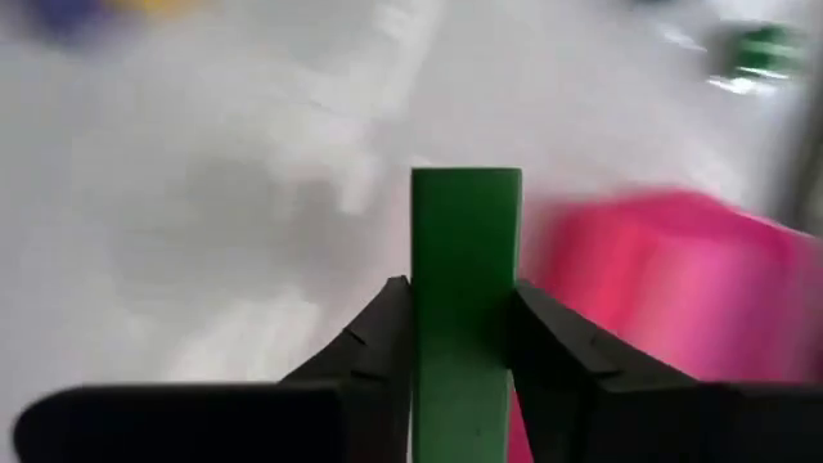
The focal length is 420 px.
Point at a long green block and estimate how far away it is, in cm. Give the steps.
Location: (466, 302)
Opposite edges: (416, 315), (506, 315)
Apparent size = 506 − 416 = 90 px
True size ≈ 1.9 cm
Depth = focal length × true size ÷ apparent size = 420 × 1.9 ÷ 90 = 8.9 cm
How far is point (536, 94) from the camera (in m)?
0.22
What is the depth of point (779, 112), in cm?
31.0
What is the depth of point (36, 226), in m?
0.14
